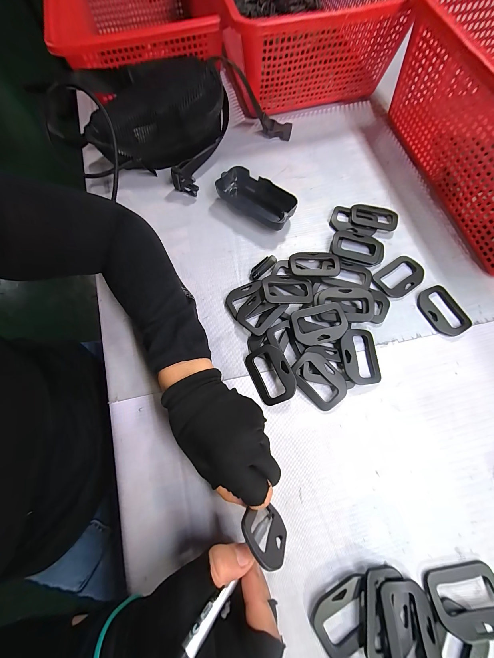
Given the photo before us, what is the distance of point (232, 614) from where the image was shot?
0.158 m

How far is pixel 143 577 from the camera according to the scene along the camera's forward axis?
21.2cm

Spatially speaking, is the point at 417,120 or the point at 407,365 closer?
the point at 407,365

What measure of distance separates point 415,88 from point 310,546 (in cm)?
63.5

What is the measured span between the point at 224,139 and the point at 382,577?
1.816 feet

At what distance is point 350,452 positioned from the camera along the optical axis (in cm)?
24.0

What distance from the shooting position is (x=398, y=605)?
0.201 metres

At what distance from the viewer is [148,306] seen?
9.09 inches

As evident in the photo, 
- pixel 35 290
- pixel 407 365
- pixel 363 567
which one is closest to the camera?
pixel 363 567

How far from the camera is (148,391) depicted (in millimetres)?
260

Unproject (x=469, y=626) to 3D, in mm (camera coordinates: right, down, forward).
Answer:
(177, 238, 191)

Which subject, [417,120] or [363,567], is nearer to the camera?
[363,567]

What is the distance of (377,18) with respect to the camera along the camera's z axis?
0.310 meters

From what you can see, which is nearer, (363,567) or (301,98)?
(363,567)

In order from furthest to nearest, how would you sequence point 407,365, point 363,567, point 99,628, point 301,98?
point 301,98 > point 407,365 > point 363,567 > point 99,628

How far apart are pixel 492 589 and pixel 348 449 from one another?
15.2cm

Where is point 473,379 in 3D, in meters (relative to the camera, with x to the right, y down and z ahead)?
(0.247, 0.055, 0.262)

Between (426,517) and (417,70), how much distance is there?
57.5 centimetres

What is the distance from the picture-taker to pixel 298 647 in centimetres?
19.6

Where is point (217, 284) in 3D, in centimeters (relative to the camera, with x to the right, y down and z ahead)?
(-3.7, -5.5, 29.8)

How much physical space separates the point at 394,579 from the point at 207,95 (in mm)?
546

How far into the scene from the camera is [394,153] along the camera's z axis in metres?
0.374

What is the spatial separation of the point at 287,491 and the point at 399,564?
0.366 ft
